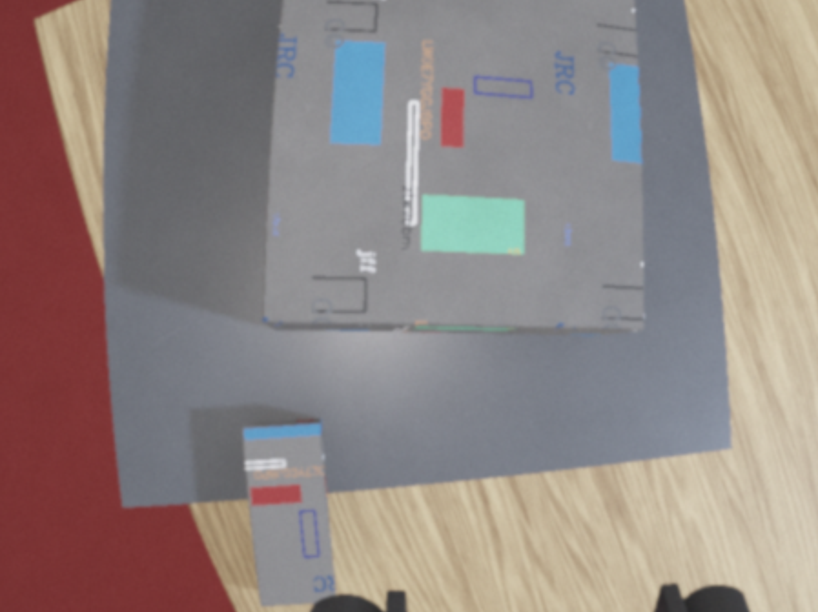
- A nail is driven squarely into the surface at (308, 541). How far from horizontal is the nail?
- Approximately 90°
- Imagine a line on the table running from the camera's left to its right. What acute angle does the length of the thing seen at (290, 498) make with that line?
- Approximately 86°
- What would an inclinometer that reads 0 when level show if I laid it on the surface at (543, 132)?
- Approximately 0°
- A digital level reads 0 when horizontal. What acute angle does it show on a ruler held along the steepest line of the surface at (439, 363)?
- Approximately 0°
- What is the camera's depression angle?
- Approximately 83°
